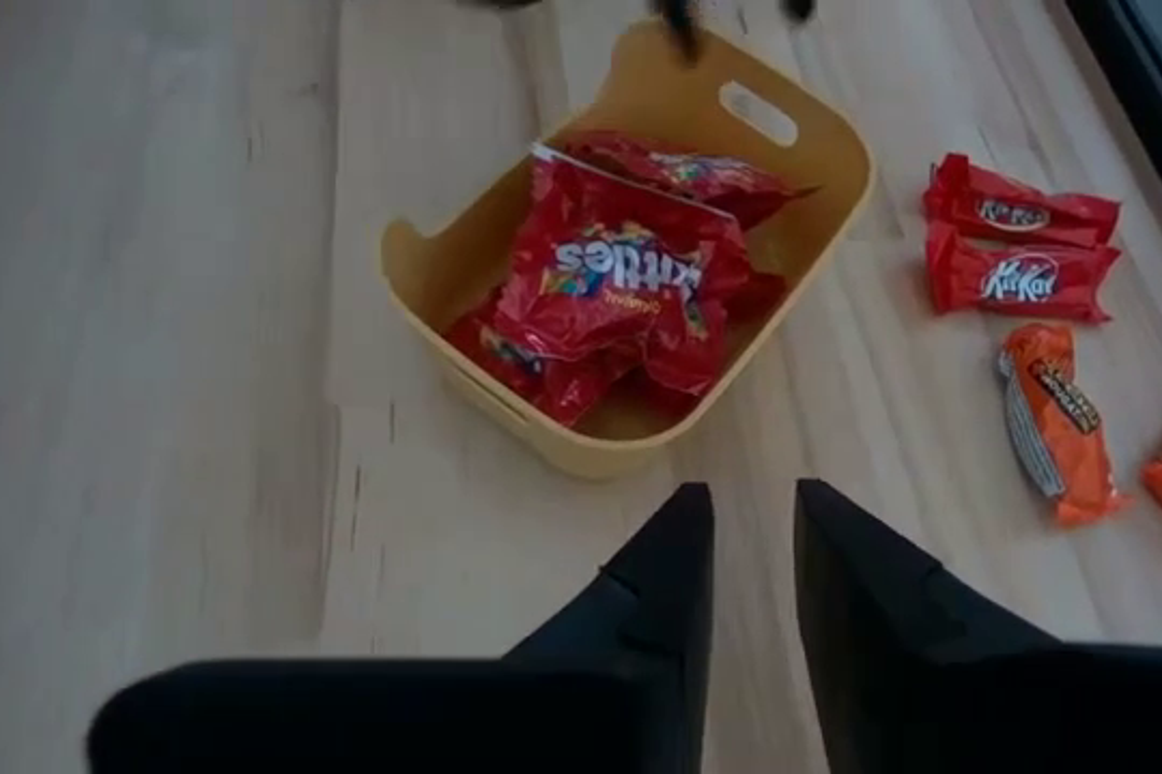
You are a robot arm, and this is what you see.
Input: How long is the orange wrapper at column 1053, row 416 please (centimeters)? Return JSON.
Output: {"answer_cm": 7.6}
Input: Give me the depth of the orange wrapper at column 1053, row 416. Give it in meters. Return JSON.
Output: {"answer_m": 0.256}
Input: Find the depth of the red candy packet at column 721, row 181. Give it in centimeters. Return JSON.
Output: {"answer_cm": 22.6}
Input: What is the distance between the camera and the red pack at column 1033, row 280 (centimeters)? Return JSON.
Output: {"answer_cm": 28.9}
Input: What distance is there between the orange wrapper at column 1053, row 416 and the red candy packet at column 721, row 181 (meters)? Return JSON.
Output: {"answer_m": 0.149}
